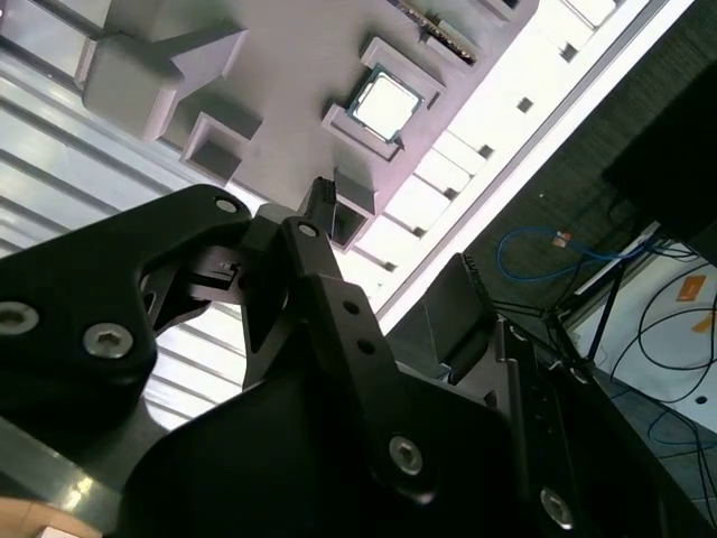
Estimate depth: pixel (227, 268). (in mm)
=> 106
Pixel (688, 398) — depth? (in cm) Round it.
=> 152
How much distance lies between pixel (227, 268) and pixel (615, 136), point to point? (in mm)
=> 1323
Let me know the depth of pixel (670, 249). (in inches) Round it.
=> 46
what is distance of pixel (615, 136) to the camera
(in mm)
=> 1164
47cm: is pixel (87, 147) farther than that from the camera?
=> No
